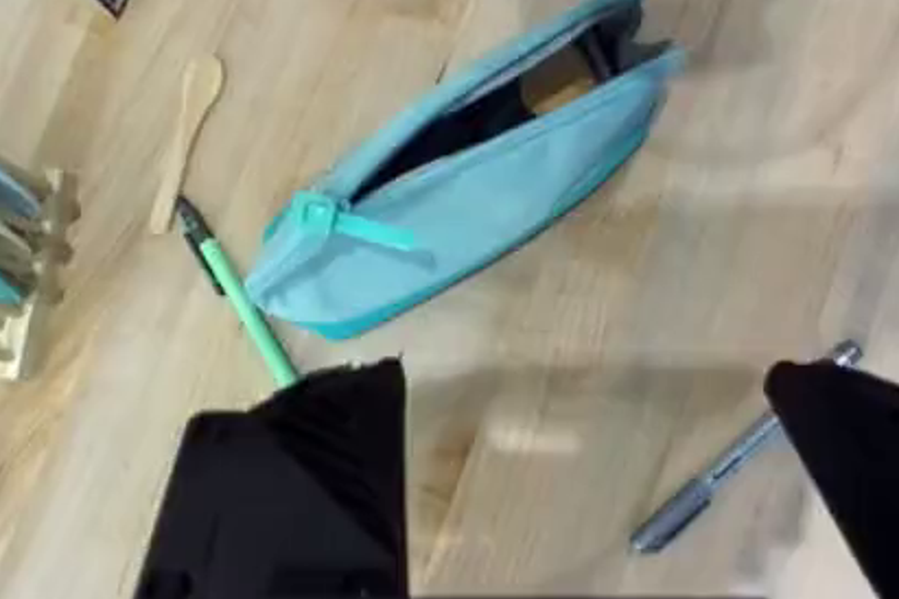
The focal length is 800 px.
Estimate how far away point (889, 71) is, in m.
0.401
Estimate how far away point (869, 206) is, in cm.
39.3
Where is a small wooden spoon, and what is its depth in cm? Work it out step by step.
Location: (202, 84)
Opposite edges: (165, 232), (208, 58)
Size in the image = √((208 − 165)² + (232 − 58)²) = 179 px
True size ≈ 10.8 cm
Depth = focal length × true size / size in the image = 800 × 10.8 / 179 = 48.3 cm
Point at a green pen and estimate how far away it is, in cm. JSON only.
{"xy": [202, 239], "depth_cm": 45.3}
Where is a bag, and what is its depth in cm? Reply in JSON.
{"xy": [508, 145], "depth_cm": 33.6}
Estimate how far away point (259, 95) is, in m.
0.469
